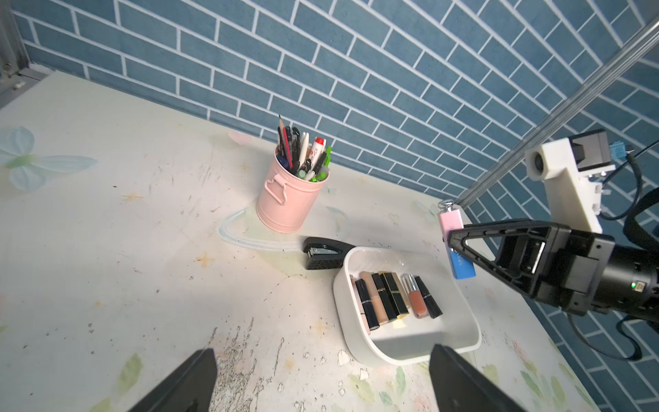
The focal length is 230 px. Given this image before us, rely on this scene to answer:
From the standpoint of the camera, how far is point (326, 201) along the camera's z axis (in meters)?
0.52

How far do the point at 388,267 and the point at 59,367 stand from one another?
0.42m

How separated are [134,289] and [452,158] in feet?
2.72

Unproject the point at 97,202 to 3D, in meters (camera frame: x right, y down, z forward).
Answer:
(-0.294, -0.023, 0.302)

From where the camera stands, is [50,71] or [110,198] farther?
[50,71]

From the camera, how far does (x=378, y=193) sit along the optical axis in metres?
0.64

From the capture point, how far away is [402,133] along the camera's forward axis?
2.116ft

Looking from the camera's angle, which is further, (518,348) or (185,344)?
(518,348)

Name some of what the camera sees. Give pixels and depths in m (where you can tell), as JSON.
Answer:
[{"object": "pink-and-blue lipstick", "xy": [451, 225], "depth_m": 0.237}, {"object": "storage box", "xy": [420, 351]}]

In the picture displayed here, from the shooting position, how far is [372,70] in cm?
51.6

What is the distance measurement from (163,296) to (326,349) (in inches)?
8.45

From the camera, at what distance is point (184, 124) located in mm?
466

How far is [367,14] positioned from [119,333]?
1.963 feet

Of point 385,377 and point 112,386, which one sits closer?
point 112,386

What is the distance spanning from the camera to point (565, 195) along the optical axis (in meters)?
0.21

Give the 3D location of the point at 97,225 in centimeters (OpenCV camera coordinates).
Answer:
(-27.9, 0.4, 28.6)

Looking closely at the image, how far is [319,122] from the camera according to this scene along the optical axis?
0.59 m

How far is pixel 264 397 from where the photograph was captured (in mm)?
254
